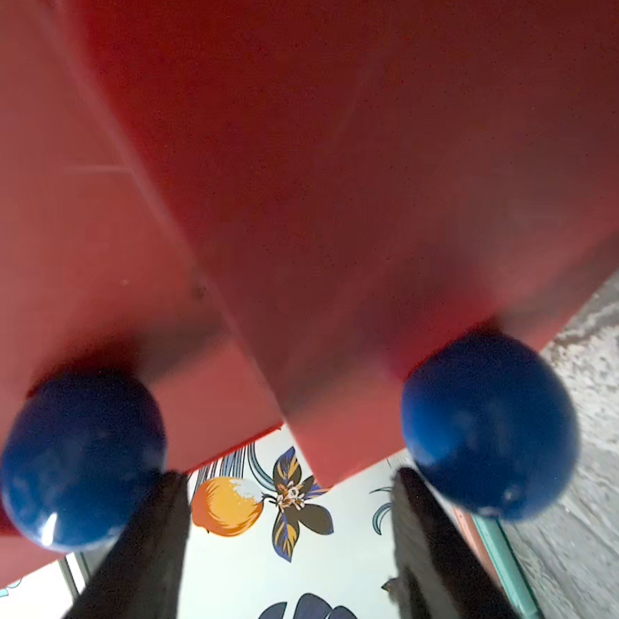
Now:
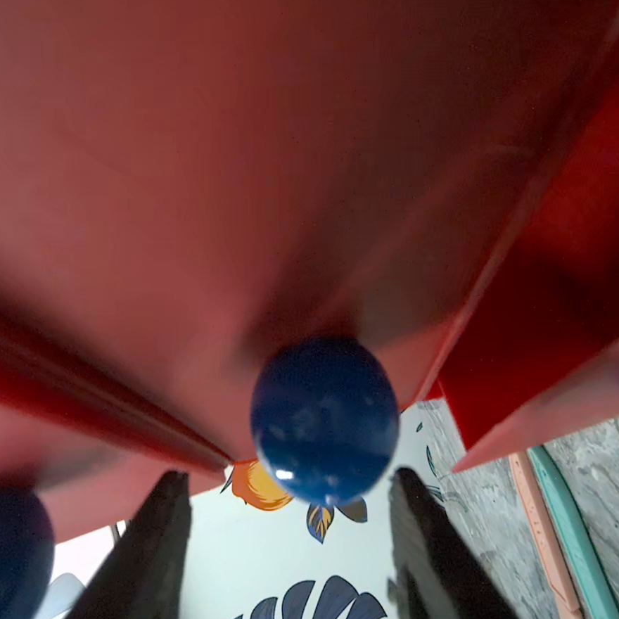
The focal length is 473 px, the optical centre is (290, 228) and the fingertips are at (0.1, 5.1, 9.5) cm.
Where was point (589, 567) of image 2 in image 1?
[497, 546]
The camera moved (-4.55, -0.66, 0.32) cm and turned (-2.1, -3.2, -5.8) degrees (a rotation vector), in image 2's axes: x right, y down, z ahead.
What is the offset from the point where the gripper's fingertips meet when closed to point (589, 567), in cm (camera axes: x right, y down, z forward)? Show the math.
Match in image 1: (497, 546)
Lens distortion: small
Without the rotation = (497, 546) rotated by (2.1, 3.2, 5.8) degrees = (491, 549)
Parallax in x = 491 - 589 = -98 px
Pixels from centre = 491 - 290 = 201 px
Depth = (focal length * move right - pixels from centre * move ahead) / parallax = (473 * (-4.55) - 201 * 0.32) / (-98) = (-2152.15 - 64.32) / (-98) = -2216.47 / (-98) = 22.6 cm
Right of the camera ≈ 14.4 cm
Down from the camera ≈ 15.1 cm
Offset = (right, down, depth) - fingertips = (14.4, 15.1, 22.6) - (0.1, 5.1, 9.5) = (14.3, 10.0, 13.1) cm
Is that point where the fingertips would close? no
